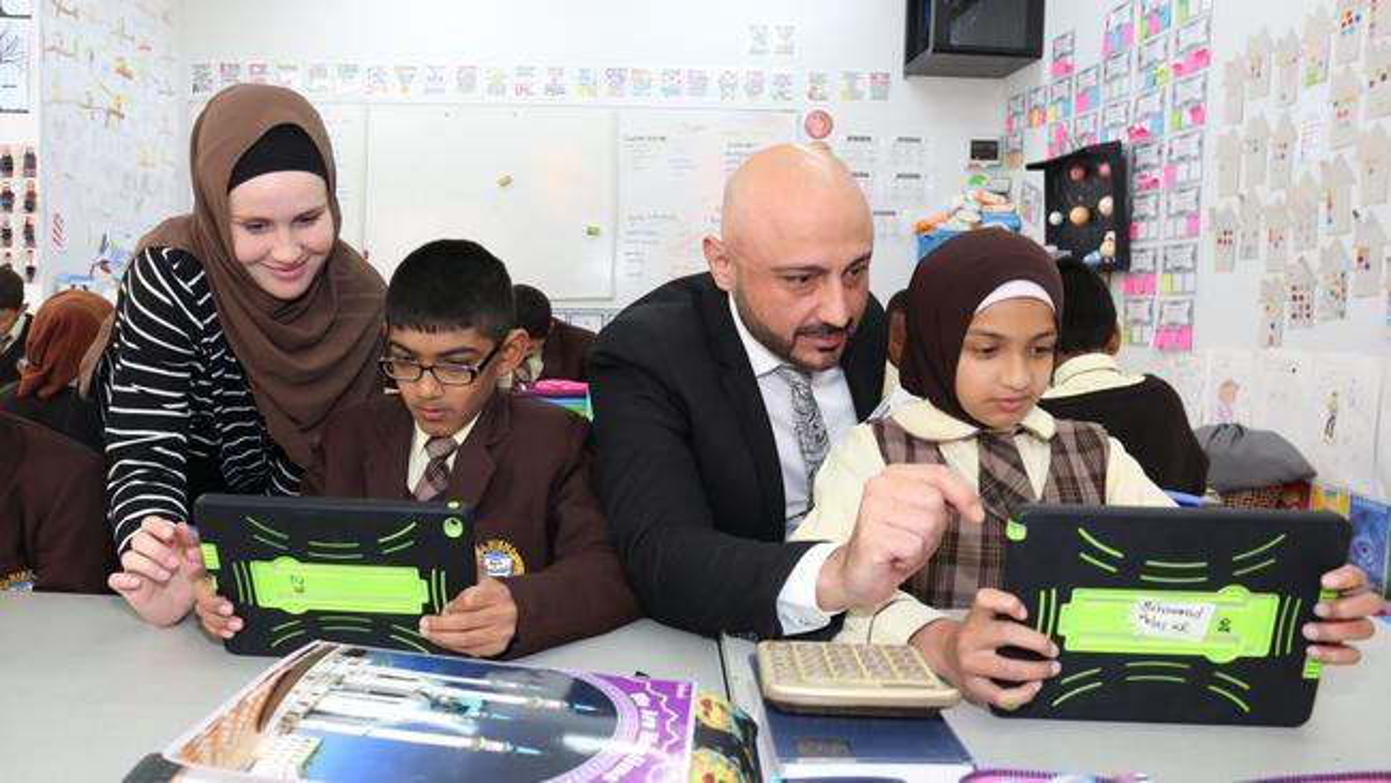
Who is nearer to the camera, the woman wearing brown hijab at [230, 339] or the green rubber tablet case at [1175, 608]? Answer in JSON.

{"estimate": "green rubber tablet case"}

Before I go further, how long is the green rubber tablet case at [1175, 608]? I need it in m. Answer in JSON.

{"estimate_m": 0.24}

Please compute the straight-line distance between the green rubber tablet case at [1175, 608] and the woman wearing brown hijab at [230, 339]. I need it in m. Answer in JSON.

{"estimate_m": 1.12}

